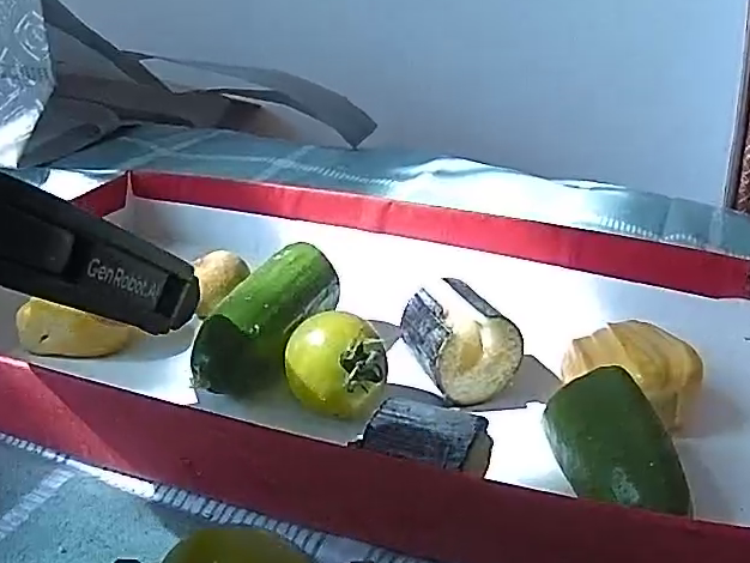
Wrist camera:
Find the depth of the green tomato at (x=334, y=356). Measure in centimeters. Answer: Somewhere near 28.2 cm.
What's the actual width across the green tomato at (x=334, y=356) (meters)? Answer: 0.032 m, roughly.
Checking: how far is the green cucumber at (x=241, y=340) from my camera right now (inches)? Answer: Estimated at 11.9 in.
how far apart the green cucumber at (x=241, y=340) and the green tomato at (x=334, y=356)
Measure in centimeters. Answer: Straight line: 3.6 cm.
